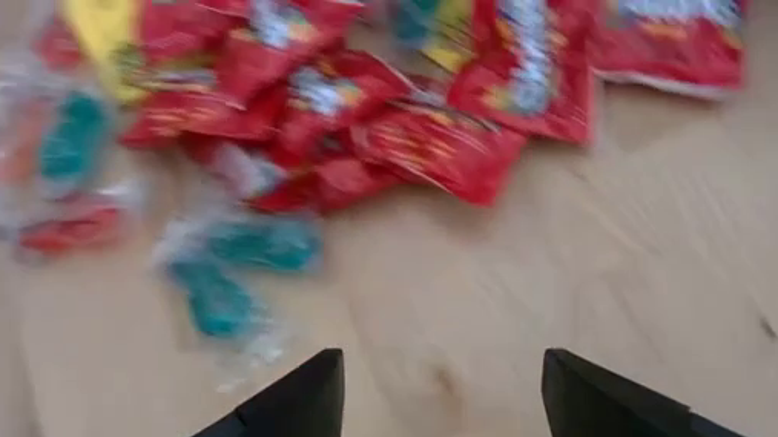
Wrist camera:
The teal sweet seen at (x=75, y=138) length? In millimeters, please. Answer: I make the teal sweet seen at (x=75, y=138) about 54 millimeters.
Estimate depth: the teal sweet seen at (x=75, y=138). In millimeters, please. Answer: Looks like 236 millimeters.
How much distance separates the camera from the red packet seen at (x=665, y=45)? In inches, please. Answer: Close to 8.8 inches.
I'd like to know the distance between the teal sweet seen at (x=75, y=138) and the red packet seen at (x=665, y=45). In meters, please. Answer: Around 0.280 meters.
